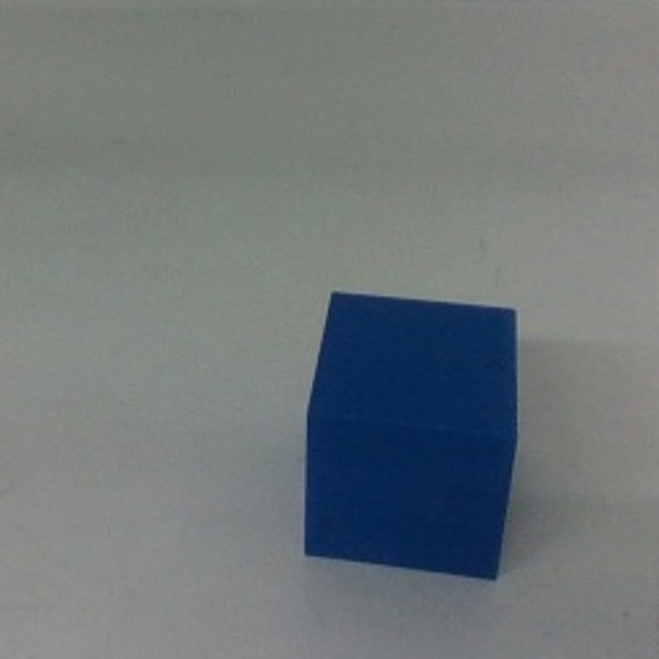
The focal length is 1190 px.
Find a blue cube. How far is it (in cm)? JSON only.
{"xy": [413, 434], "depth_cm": 27.9}
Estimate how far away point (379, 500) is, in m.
0.295
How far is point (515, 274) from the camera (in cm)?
42.4
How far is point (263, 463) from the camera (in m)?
0.345
